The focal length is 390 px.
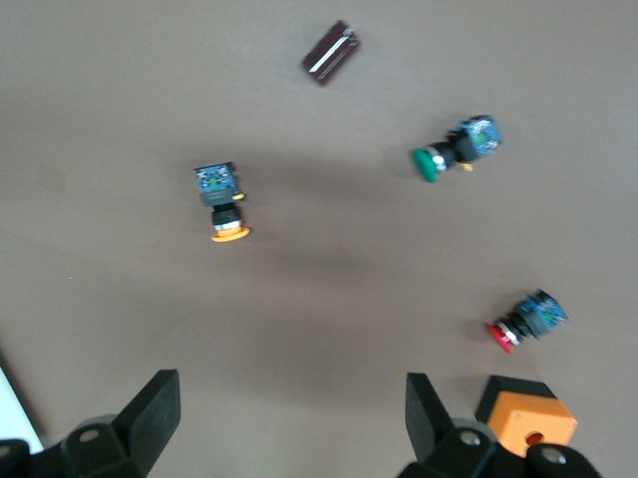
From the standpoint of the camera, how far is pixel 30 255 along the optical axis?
43.7cm

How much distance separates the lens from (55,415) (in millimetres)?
511

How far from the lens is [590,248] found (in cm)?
43.2

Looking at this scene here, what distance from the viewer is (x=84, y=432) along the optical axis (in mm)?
109

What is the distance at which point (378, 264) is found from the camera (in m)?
0.439

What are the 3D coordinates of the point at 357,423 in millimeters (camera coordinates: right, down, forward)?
(48, 246, 514)

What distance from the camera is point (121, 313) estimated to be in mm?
461

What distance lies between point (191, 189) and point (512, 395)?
0.441 metres

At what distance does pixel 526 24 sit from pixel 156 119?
0.371m

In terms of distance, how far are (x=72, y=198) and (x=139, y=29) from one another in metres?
0.191

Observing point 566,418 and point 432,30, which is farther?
point 566,418

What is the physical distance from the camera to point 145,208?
420 mm

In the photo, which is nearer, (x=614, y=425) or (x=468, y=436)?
(x=468, y=436)

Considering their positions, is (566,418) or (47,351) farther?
(47,351)

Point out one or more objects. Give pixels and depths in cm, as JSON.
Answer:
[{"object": "red button", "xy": [525, 321], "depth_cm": 43.8}]

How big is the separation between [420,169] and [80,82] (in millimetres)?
350

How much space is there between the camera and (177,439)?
1.719 ft

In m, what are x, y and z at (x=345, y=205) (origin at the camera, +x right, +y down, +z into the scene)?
(0.026, -0.038, 0.417)
